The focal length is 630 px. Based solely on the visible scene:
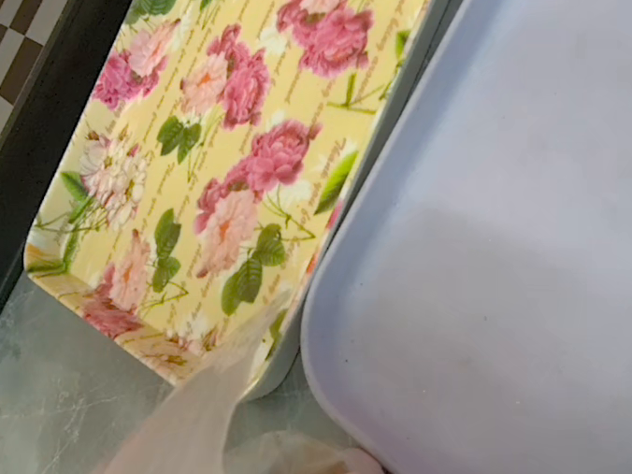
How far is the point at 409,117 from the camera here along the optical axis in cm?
21.1

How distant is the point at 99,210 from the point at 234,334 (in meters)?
0.14

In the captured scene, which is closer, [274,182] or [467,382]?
[467,382]

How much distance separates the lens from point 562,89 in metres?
0.19

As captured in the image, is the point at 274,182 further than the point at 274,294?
Yes

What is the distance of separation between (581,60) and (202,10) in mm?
216

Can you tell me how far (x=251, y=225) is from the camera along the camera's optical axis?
257mm

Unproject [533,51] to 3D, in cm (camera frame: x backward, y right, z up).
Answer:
(-20.1, 6.8, 5.2)

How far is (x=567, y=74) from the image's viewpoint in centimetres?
18.9

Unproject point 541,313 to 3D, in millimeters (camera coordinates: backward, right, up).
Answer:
(-164, 61, -20)

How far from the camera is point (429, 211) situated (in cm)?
20.3

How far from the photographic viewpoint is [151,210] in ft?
1.02

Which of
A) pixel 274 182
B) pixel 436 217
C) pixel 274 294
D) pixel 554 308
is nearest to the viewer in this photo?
pixel 554 308

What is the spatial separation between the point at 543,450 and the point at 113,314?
205 mm

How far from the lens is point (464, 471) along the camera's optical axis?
16.0 cm

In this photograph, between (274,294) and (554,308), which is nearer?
(554,308)

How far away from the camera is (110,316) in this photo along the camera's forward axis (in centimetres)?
28.9

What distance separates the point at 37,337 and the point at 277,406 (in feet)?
0.62

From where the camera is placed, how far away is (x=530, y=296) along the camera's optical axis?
169mm

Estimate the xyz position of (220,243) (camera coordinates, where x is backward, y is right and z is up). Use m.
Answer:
(-0.266, -0.039, -0.004)

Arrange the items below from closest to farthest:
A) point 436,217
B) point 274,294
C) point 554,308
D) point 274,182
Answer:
point 554,308
point 436,217
point 274,294
point 274,182

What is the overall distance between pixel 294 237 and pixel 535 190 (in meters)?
0.09
